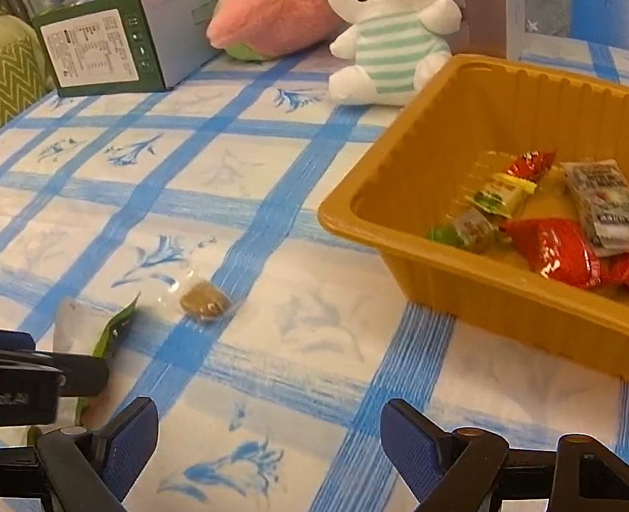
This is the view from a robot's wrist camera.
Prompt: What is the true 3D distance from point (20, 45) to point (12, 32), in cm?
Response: 11.7

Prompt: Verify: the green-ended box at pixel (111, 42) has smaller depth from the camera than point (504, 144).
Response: no

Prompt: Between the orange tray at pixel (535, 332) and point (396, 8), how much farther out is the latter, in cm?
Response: 14.6

